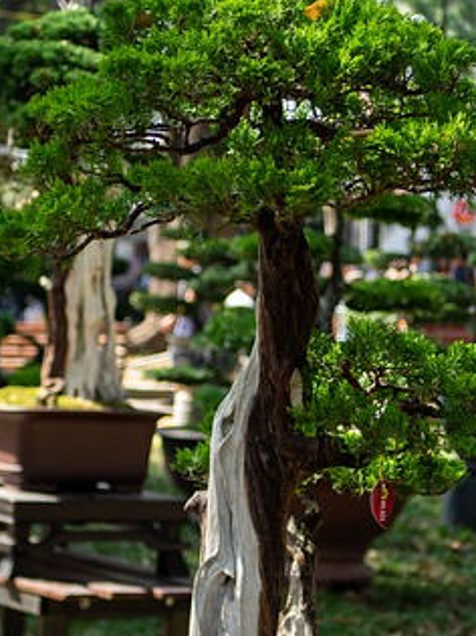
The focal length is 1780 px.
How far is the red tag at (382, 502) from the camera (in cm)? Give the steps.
Edge pixels: (383, 481), (381, 529)
True span ≈ 8.1 cm
Apparent span = √((383 - 381)² + (529 - 481)²) = 48 px
Distance from the camera = focal length × true span / apparent span = 1780 × 8.1 / 48 = 300.4 cm
